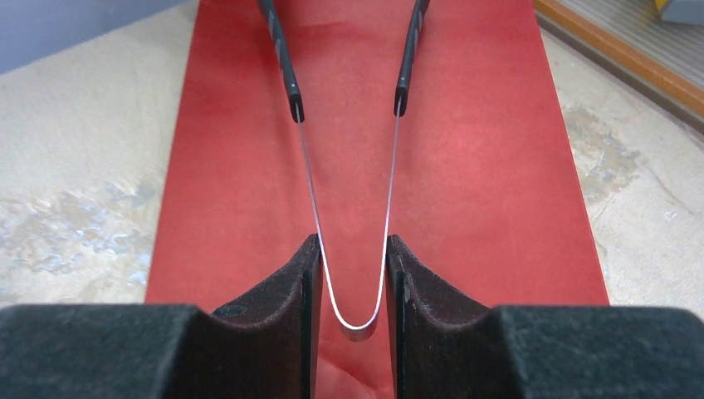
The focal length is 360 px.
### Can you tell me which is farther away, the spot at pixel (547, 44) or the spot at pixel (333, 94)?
The spot at pixel (547, 44).

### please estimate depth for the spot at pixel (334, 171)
About 23 cm.

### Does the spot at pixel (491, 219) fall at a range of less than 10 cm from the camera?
Nope.

